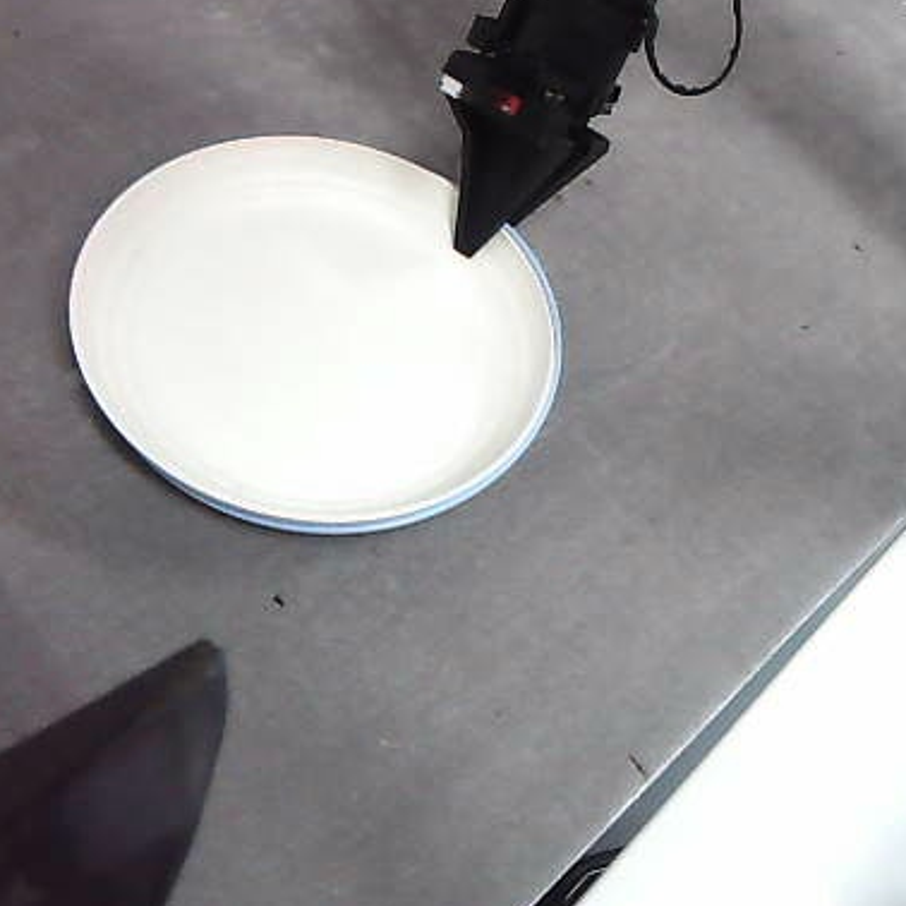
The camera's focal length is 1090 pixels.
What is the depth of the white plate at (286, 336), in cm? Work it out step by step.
True span ~ 21.5 cm
Edges: (93, 233), (532, 436)
Span in the image = sqrt((532 - 93)**2 + (436 - 233)**2) = 484 px
Depth = focal length * true span / span in the image = 1090 * 21.5 / 484 = 48.4 cm
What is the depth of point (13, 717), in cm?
39.0
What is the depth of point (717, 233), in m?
0.628
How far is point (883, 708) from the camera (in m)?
0.483
